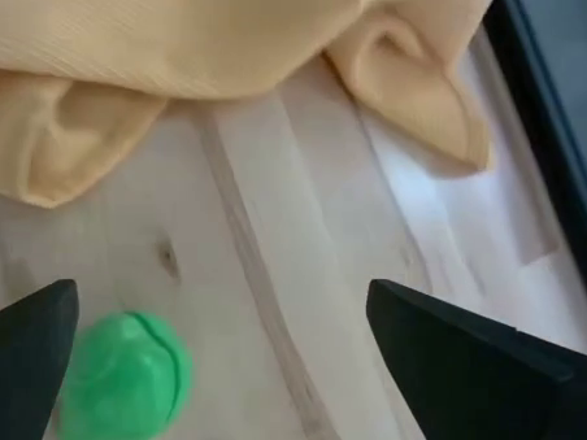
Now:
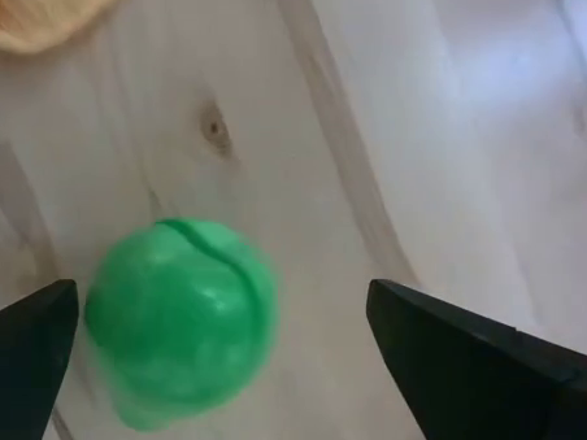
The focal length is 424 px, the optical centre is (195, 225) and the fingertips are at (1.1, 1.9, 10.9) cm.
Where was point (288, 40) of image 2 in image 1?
[219, 202]
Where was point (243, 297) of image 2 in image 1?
[171, 370]
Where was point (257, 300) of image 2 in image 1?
[179, 373]
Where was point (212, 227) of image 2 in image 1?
[158, 323]
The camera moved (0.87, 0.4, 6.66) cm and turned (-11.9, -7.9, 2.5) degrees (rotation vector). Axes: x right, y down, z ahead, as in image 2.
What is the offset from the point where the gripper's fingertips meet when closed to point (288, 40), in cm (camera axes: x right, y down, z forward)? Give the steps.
Match in image 1: (219, 202)
Lens distortion: small
Corrected for the turn = (219, 202) rotated by (11.9, 7.9, -2.5) degrees = (277, 108)
Disparity in y = 108 - 40 = 68 px
Pixels from centre = 108 - 225 = -117 px
Depth = (focal length * move down - pixels from centre * move ahead) / disparity = (424 * 0.4 - (-117) * 6.66) / 68 = (169.6 - (-779.22)) / 68 = 948.82 / 68 = 14.0 cm
Right of the camera = (x - centre x) * depth / focal length = (288 - 195) * 14.0 / 424 = 3.1 cm
Down from the camera = (y - centre y) * depth / focal length = (40 - 225) * 14.0 / 424 = -6.1 cm
Offset = (right, down, depth) - fingertips = (3.1, -6.1, 14.0) - (1.1, 1.9, 10.9) = (2.0, -8.0, 3.1) cm
Between the fingers? no
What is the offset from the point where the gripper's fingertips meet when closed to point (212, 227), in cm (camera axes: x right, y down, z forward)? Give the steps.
Match in image 1: (158, 323)
Lens distortion: small, but there's too little parallax to triangulate reliably
Estimated depth ≈ 11.6 cm
Right of the camera = (x - centre x) * depth / focal length = (212 - 195) * 11.6 / 424 = 0.5 cm
Down from the camera = (y - centre y) * depth / focal length = (227 - 225) * 11.6 / 424 = 0.1 cm
Offset = (right, down, depth) - fingertips = (0.5, 0.1, 11.6) - (1.1, 1.9, 10.9) = (-0.6, -1.8, 0.7) cm
Between the fingers? maybe
